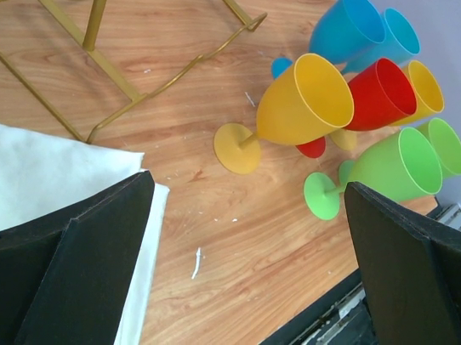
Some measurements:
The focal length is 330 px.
If the items were listed from top to bottom as they appear in the image, would the red cup seen at (383, 92) come before the green cup seen at (446, 144)? Format: JSON
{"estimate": "yes"}

Which way should the wrist camera pan, left or right, to bring the white cloth seen at (29, 174) to the middle of the image? Format: JSON
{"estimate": "left"}

